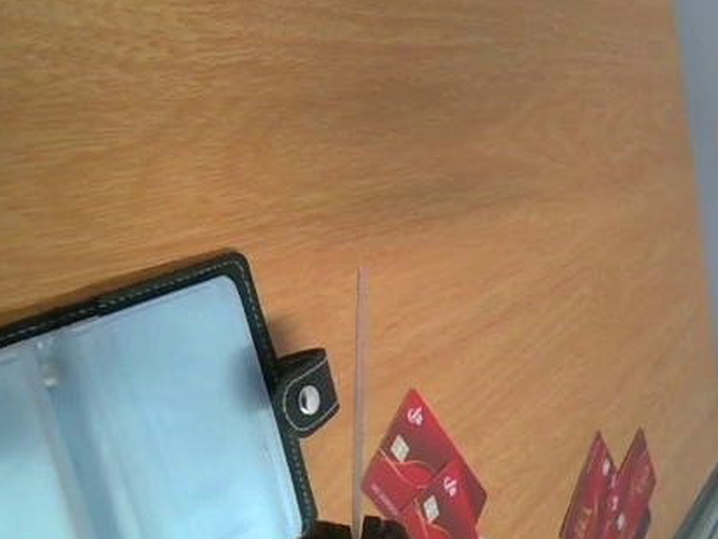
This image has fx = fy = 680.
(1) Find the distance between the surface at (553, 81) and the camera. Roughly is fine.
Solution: It's about 44 cm away.
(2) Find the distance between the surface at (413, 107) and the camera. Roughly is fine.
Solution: It's about 32 cm away.
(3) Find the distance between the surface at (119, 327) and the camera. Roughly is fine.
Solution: It's about 19 cm away.
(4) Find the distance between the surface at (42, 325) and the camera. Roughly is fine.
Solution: It's about 18 cm away.
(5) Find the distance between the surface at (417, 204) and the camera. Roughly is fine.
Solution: It's about 32 cm away.
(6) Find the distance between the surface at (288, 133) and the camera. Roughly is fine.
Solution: It's about 26 cm away.
